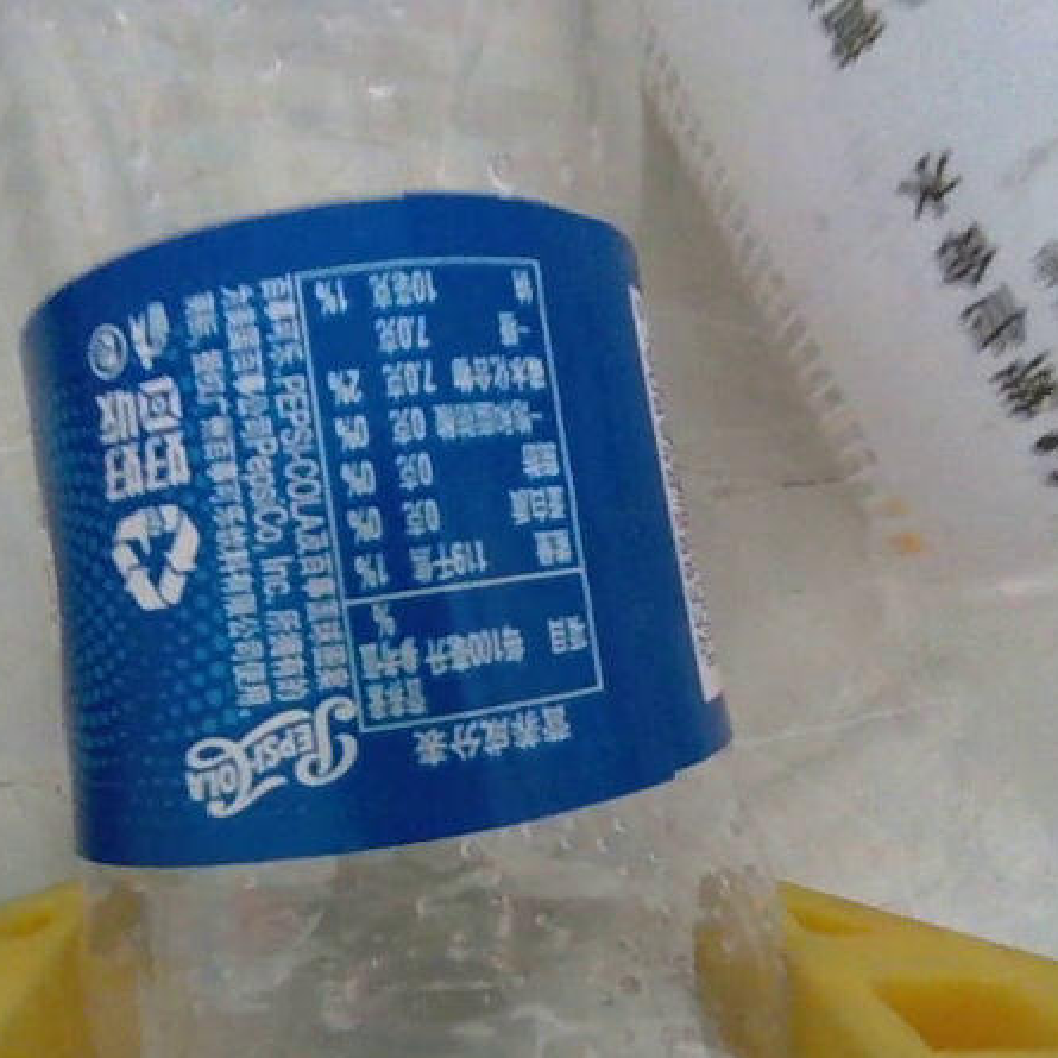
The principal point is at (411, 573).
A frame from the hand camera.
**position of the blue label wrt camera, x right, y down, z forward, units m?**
(-0.002, 0.001, 0.062)

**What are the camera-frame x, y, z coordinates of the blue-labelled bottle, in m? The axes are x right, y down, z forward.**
(-0.001, 0.009, 0.061)

